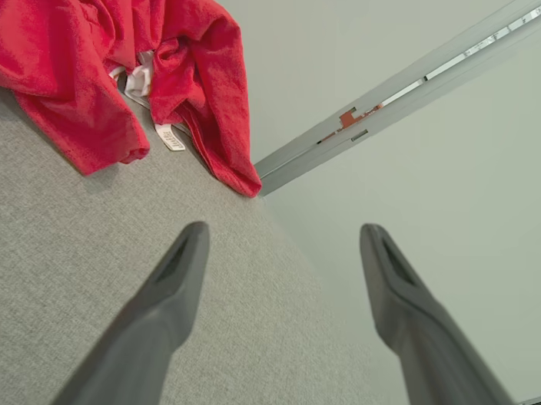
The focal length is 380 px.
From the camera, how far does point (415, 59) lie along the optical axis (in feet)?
2.151

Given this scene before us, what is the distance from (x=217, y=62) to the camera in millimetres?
338

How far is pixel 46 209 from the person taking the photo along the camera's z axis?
210mm

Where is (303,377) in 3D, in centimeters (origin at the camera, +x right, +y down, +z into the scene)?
(3.1, 16.2, 34.0)

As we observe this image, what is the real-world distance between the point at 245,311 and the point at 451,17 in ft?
1.947

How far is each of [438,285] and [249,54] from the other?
66.3cm

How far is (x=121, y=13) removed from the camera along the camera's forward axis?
0.884ft

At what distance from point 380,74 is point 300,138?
7.30 inches

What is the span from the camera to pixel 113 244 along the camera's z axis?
0.774 feet

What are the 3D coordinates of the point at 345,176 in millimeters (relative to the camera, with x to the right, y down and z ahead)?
(156, -53, 776)

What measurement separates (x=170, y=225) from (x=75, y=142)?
8.9 cm

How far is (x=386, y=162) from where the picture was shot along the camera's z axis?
751 millimetres

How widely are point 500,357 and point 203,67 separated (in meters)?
1.065

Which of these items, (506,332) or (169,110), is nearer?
(169,110)

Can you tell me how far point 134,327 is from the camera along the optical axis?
0.070 meters

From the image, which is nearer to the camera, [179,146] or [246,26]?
[179,146]

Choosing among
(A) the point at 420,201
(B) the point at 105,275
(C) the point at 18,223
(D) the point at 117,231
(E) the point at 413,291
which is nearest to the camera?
(E) the point at 413,291

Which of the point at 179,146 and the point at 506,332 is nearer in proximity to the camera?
the point at 179,146

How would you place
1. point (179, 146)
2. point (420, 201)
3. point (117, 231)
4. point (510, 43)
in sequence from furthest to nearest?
1. point (420, 201)
2. point (510, 43)
3. point (179, 146)
4. point (117, 231)

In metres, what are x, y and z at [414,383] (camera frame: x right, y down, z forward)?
(0.028, 0.035, 0.070)

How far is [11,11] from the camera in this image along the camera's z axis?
0.203m

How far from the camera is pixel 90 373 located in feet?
0.200

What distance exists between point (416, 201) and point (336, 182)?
0.567 feet
